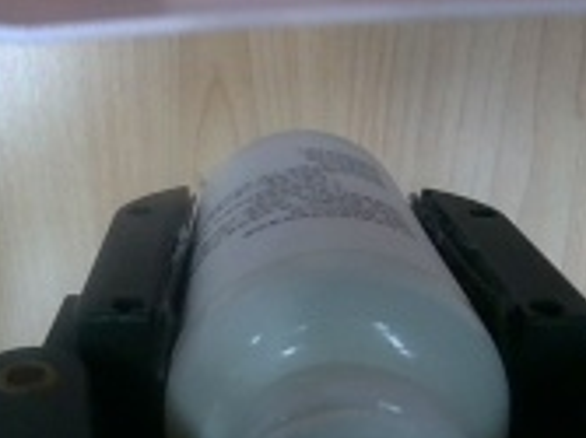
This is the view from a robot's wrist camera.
- closest to cam between the point at [317, 106] and the point at [300, 176]?
- the point at [300, 176]
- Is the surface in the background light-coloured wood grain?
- Yes, the surface has a light wood grain look.
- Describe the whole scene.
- A pale, rounded bottle with blurry printed text sits between two black gripper jaws. Behind it is a light wood-grain surface, with a pale edge running across the top of the view.
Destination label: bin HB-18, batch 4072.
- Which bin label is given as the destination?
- The destination is bin HB-18.
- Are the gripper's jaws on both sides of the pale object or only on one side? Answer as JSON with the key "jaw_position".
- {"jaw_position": "both sides"}
- Tell me the distance between the camera and the white bottle near [310, 310].
- 70 mm
- Report the depth value at the point at [461, 425].
- 70 mm
- Tell me by how much the point at [191, 271] is farther from the camera than the point at [250, 415].
- 21 mm
